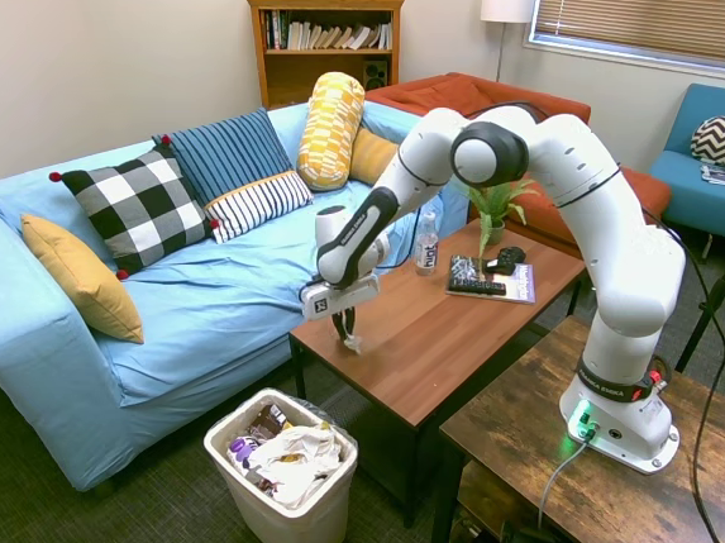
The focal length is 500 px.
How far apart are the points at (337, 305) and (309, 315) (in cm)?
7.3
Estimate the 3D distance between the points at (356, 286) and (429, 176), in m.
0.41
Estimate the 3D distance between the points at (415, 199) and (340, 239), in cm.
17.1
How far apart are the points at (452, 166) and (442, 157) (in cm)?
3.0
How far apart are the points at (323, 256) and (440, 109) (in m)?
0.37
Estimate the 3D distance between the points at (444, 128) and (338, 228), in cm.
35.6
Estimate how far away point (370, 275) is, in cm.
121.8
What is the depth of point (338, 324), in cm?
123.5
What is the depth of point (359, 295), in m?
1.23
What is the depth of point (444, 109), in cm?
87.0
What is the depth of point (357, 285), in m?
1.22
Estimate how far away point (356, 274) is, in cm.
101.4
